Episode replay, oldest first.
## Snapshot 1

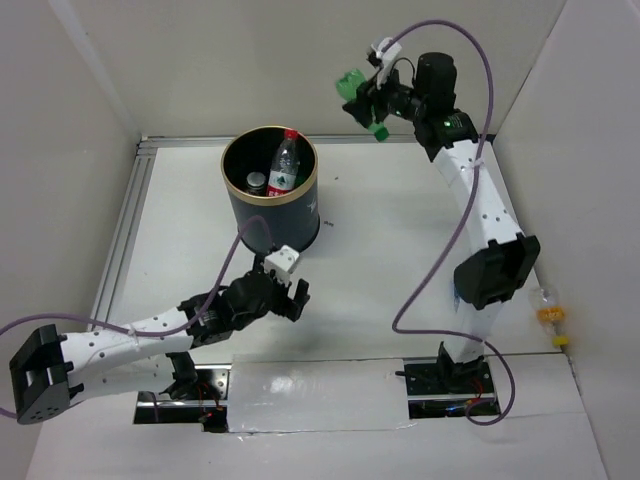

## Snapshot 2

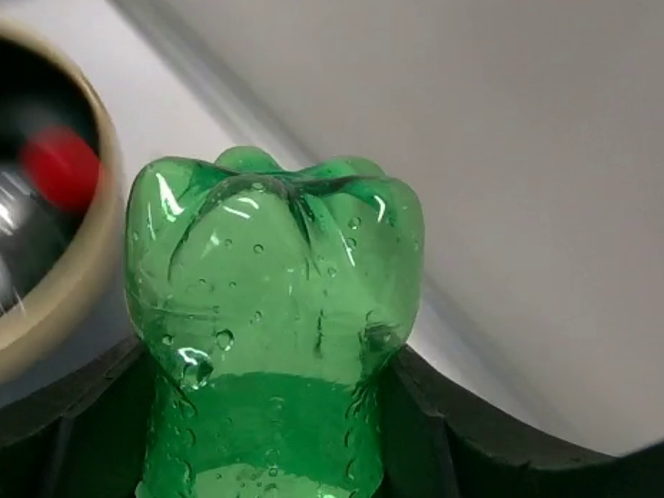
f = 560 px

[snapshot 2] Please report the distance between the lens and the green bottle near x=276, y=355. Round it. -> 4 inches
